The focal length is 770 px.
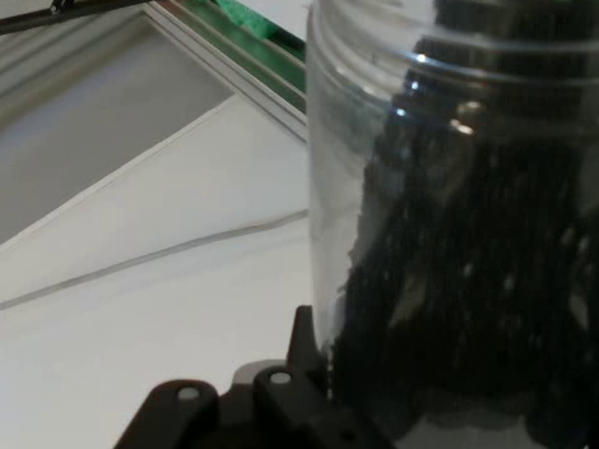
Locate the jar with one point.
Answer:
(487, 222)

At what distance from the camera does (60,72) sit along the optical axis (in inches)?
43.05

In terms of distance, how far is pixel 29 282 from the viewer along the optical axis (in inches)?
32.39

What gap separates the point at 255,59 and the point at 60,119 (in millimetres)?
320

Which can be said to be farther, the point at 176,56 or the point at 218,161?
the point at 176,56

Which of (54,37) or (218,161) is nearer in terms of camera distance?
(218,161)

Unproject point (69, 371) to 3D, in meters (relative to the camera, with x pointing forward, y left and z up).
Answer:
(0.726, 0.216, -0.138)

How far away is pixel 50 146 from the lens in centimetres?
99.2

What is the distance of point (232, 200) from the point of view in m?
0.816

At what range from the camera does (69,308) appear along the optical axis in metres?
0.782

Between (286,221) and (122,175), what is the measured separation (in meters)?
0.240

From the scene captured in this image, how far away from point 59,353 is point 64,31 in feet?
1.813

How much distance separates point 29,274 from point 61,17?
275mm

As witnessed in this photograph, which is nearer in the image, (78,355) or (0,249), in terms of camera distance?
(78,355)

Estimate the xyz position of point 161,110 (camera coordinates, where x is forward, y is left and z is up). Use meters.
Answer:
(0.971, 0.175, 0.145)

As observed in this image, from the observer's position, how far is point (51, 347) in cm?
75.1

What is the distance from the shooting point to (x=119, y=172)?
90.8 centimetres

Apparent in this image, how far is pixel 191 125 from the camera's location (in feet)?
3.042
